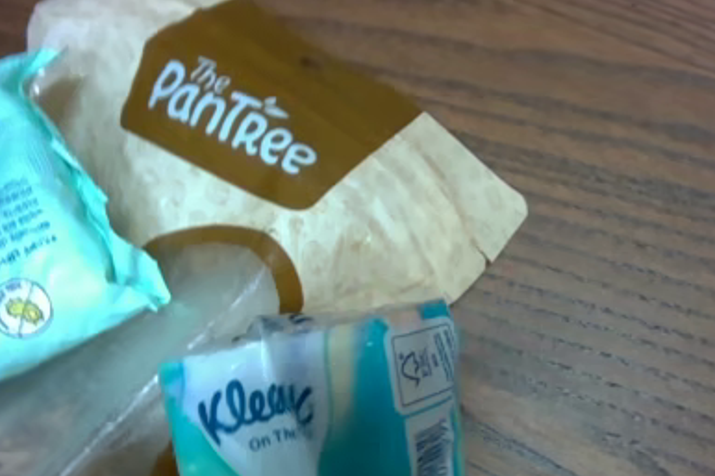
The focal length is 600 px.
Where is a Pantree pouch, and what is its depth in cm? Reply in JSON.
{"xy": [252, 150], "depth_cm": 14.9}
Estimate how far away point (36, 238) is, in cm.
13.3
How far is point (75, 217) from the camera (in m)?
0.137
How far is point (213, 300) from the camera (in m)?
0.136
